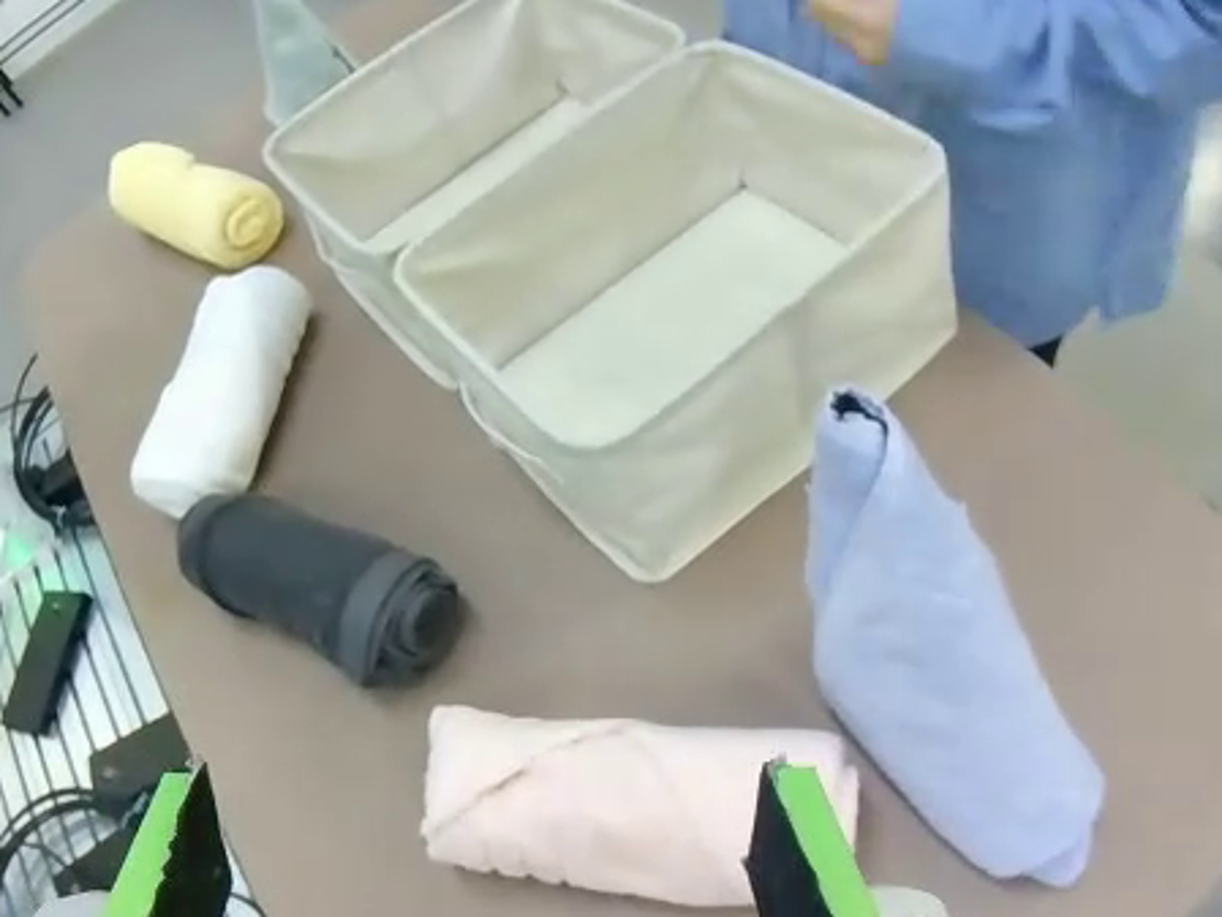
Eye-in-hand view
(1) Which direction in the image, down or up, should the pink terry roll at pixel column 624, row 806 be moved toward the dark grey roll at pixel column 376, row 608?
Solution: Up
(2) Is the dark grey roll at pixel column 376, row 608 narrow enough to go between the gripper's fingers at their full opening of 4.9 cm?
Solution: No
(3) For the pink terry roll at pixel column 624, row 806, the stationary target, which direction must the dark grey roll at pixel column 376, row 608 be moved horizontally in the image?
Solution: Right
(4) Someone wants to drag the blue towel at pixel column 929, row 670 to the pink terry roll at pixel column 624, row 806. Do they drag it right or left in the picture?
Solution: Left
